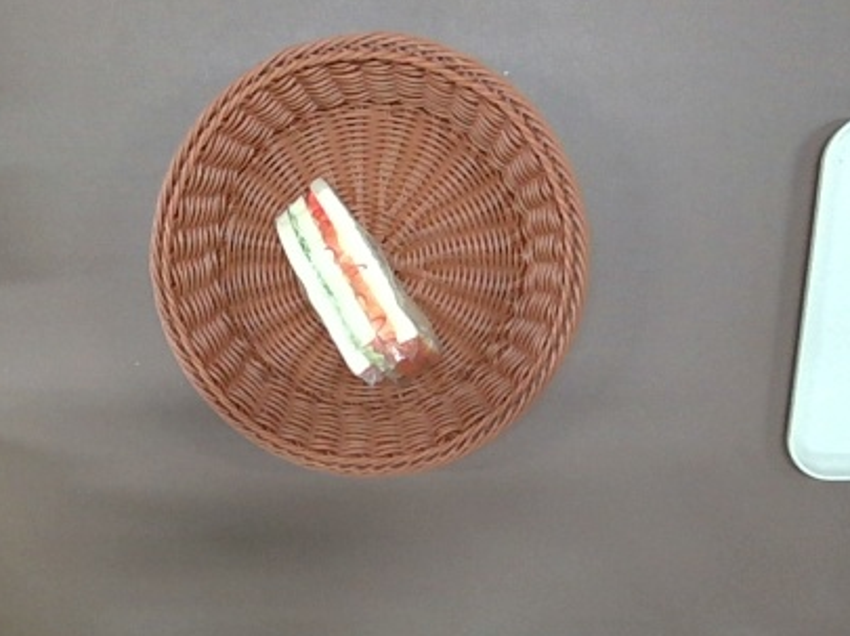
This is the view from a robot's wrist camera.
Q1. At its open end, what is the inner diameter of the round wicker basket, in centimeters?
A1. 27.6

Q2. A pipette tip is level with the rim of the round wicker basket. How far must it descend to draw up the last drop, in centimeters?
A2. 4.5

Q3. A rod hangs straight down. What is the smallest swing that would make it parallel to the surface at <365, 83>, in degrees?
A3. 28

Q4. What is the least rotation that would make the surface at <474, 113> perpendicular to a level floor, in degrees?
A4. 27

